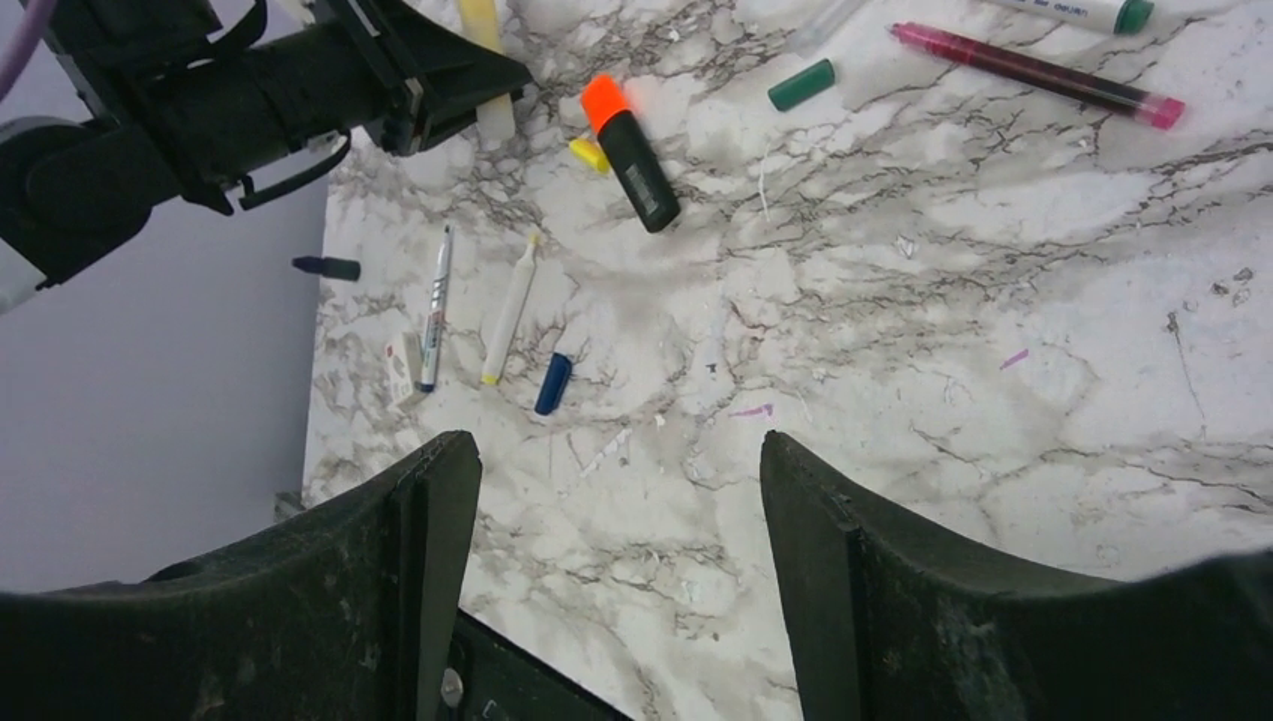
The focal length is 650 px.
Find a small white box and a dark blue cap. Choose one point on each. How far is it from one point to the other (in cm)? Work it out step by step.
Small white box: at (404, 364), depth ~ 53.1 cm
Dark blue cap: at (559, 367), depth ~ 42.0 cm
Difference across the image ~ 14.0 cm
Depth difference = 53.1 - 42.0 = 11.1 cm
Total distance = sqrt(difference across the image**2 + depth difference**2) = sqrt(14.0**2 + 11.1**2) = 17.9 cm
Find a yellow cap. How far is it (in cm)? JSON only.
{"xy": [586, 149], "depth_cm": 40.8}
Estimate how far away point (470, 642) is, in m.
0.479
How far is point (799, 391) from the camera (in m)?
0.316
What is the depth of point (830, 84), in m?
0.309
